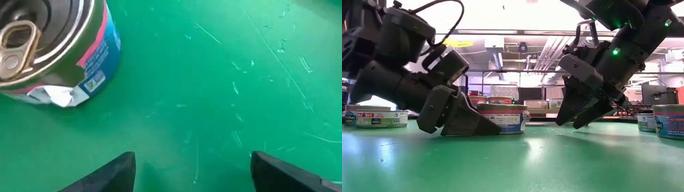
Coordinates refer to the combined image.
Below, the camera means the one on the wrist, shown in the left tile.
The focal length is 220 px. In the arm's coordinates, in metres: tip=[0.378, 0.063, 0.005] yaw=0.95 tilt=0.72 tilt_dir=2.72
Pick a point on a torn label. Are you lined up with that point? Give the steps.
Torn label: pixel (62, 95)
Where the gripper would land, going straight down: (195, 163)
Gap right in the image: about -0.070 m
Gap up in the image: about 0.036 m
Image right, in the arm's axes = (cos(yaw), sin(yaw)) = (cos(0.95), sin(0.95)) = (0.582, 0.813)
Image up, in the arm's axes = (-sin(yaw), cos(yaw)) = (-0.813, 0.582)
Move = gap right * image right + gap up * image up = -0.070 * (0.582, 0.813) + 0.036 * (-0.813, 0.582) = (-0.070, -0.036) m
Goal = tip + move = (0.378, 0.063) + (-0.070, -0.036) = (0.308, 0.027) m
Distance to move = sqrt((-0.070)^2 + (-0.036)^2) = 0.079 m
Lined up (within 0.02 m)? 0.079 >= 0.02, so no
